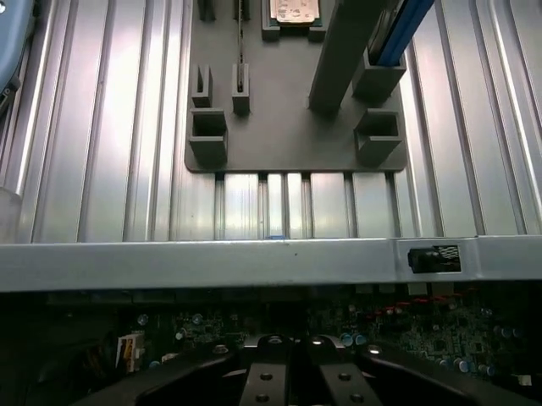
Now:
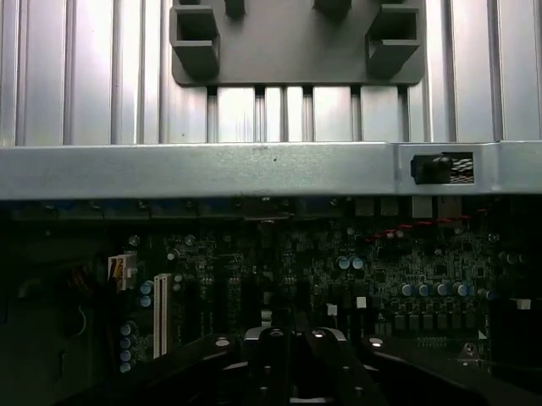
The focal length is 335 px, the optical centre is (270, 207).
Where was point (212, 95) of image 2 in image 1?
[220, 180]
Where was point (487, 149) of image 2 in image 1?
[469, 243]
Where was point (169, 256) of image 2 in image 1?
[178, 336]
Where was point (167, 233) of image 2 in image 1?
[175, 311]
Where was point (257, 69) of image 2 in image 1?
[260, 159]
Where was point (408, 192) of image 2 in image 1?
[407, 280]
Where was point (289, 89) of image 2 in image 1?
[289, 175]
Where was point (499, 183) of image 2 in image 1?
[482, 271]
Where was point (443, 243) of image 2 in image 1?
[439, 318]
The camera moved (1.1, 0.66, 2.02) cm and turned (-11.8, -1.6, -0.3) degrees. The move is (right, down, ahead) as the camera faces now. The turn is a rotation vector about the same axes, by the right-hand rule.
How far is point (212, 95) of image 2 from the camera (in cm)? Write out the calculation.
In image 1: (220, 180)
Lens distortion: small
Without the rotation = (220, 180) rotated by (11.8, 1.6, 0.3) degrees = (228, 108)
Shift in x = 228 - 212 = 16 px
Pixels from centre = 228 - 270 = -42 px
Depth = (focal length · move right - pixels from centre · move ahead) / shift = (335 · 1.1 - (-42) · 2.02) / 16 = (368.5 - (-84.84)) / 16 = 453.34 / 16 = 28.3 cm
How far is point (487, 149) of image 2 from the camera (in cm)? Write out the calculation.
In image 1: (469, 243)
Lens distortion: small
Without the rotation = (469, 243) rotated by (11.8, 1.6, 0.3) degrees = (482, 175)
Shift in y = 175 - 149 = 26 px
Pixels from centre = 175 - 207 = -32 px
Depth = (focal length · move down - pixels from centre · move ahead) / shift = (335 · 0.66 - (-32) · 2.02) / 26 = (221.1 - (-64.64)) / 26 = 285.74 / 26 = 11.0 cm
